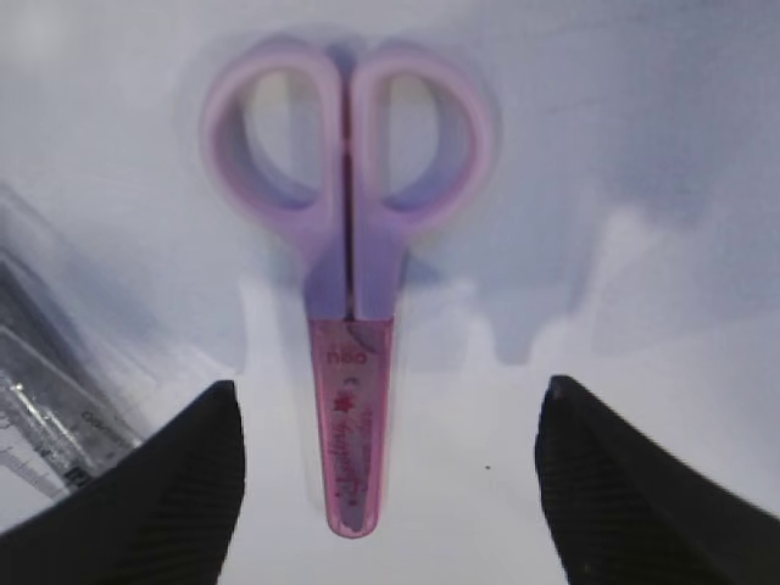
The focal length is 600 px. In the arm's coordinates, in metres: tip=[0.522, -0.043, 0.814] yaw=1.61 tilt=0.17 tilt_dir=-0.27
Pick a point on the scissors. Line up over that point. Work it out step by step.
Scissors: pixel (350, 317)
Going straight down, the gripper lands at: (389, 353)
Offset right in the picture ≈ -0.009 m
Offset up in the picture ≈ 0.009 m
Picture right, in the arm's axes = (cos(yaw), sin(yaw)) = (cos(1.61), sin(1.61)) = (-0.039, 0.999)
Picture up, in the arm's axes = (-sin(yaw), cos(yaw)) = (-0.999, -0.039)
Move = offset right · picture right + offset up · picture up = -0.009 · (-0.039, 0.999) + 0.009 · (-0.999, -0.039) = (-0.009, -0.009) m
Goal = tip + move = (0.522, -0.043) + (-0.009, -0.009) = (0.513, -0.052) m
Distance to move = √((-0.009)² + (-0.009)²) = 0.013 m
Lined up to begin with (within 0.02 m)? 0.013 < 0.02, so yes
